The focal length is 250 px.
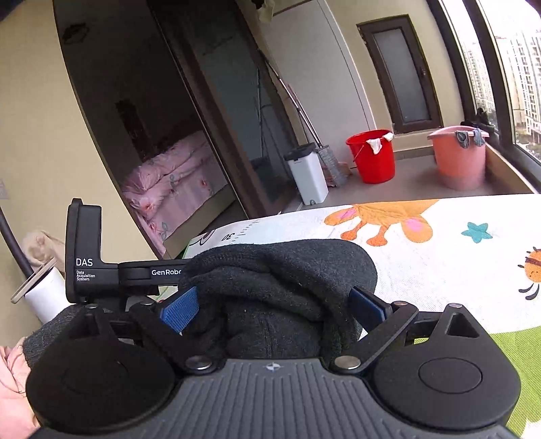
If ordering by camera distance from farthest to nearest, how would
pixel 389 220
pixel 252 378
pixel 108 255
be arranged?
1. pixel 108 255
2. pixel 389 220
3. pixel 252 378

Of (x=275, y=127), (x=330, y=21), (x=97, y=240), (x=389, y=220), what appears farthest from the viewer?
(x=275, y=127)

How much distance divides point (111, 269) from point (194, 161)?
1796 millimetres

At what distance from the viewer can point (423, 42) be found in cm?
123.4

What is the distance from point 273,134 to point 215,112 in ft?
2.777

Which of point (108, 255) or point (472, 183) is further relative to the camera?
point (472, 183)

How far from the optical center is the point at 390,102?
165.6 cm

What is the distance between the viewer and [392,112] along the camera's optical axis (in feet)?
5.565

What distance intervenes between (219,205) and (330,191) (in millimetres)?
934

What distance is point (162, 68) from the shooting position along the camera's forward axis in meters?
1.887

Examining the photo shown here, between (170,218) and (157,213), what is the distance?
0.130 m

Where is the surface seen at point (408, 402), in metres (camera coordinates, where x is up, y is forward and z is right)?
(-0.037, 0.039, 0.029)

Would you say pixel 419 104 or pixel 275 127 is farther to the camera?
pixel 275 127

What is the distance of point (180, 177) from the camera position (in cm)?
169.6

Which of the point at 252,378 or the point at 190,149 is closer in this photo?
the point at 252,378

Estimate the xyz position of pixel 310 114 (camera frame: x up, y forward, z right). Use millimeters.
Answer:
(958, 1917, 306)

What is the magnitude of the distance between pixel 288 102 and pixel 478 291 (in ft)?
6.844

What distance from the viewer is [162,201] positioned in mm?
1572

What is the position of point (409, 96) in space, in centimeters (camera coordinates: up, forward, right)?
(105.8, 156.7, 107.8)

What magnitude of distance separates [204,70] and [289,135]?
1.042m

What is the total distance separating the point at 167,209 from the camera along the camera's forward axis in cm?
162.4

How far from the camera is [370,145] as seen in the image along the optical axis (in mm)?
1467

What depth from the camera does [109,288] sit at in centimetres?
16.2
